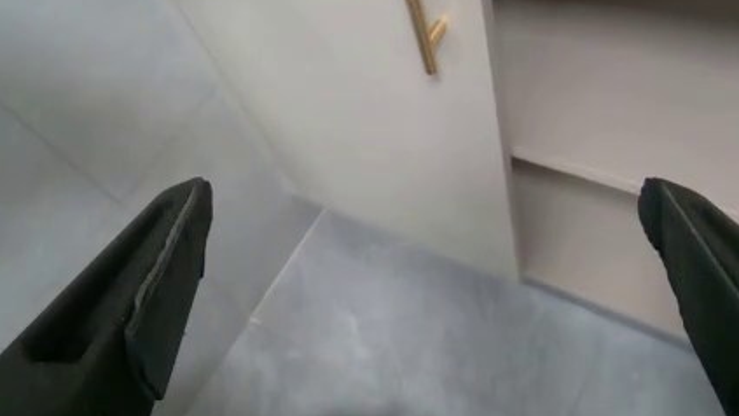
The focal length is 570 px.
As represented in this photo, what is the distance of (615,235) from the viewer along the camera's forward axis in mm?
811

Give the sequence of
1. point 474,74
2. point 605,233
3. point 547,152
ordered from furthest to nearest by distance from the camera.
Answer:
point 605,233, point 547,152, point 474,74

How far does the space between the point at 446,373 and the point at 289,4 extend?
0.634 metres

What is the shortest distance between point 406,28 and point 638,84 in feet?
1.010

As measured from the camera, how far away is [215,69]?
712 mm

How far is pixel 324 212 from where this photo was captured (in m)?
1.129

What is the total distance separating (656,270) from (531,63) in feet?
1.103

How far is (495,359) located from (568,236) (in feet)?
0.738

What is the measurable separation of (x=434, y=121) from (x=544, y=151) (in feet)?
0.479

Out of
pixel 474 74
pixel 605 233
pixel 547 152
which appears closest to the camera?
pixel 474 74

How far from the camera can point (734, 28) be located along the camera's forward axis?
60.7 centimetres

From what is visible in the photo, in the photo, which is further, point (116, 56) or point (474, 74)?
point (116, 56)

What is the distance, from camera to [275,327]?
1.062m

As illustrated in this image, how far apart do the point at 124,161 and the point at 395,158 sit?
12.98 inches

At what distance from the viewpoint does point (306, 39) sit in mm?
539

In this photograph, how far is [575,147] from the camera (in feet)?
1.966

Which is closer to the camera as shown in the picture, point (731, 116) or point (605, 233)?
point (731, 116)

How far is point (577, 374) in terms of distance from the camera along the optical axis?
844mm

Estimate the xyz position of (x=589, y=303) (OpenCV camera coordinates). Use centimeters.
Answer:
(31.4, 13.6, 81.0)

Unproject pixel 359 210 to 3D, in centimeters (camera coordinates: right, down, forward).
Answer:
(-1.4, 0.4, 82.4)

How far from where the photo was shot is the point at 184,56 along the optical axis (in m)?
0.712

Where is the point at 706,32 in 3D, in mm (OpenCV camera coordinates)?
(370, -193, 616)

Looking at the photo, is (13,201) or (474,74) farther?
(13,201)
